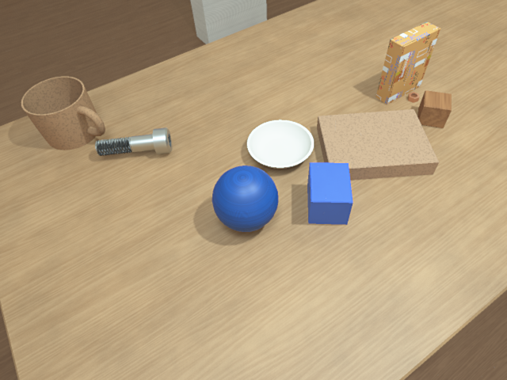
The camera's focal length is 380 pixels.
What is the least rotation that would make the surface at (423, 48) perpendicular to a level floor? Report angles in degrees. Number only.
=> 0
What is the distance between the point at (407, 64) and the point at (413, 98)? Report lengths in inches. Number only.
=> 2.0
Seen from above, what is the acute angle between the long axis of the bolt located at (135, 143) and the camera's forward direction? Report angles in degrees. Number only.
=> 88
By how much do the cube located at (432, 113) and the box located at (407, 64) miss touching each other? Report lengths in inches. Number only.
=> 1.2
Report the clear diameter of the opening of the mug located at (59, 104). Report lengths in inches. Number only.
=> 2.8
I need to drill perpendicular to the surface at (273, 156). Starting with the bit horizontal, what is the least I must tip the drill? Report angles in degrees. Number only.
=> 90
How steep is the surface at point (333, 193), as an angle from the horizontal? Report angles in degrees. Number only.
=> 0
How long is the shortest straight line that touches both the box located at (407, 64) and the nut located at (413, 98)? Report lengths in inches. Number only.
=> 0.2
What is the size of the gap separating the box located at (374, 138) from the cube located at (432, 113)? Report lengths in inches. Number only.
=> 0.3
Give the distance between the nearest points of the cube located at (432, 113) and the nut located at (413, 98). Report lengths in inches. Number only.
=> 0.5
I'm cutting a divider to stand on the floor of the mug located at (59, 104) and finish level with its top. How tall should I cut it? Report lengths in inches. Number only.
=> 2.1
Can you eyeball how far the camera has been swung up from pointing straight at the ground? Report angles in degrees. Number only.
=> 38
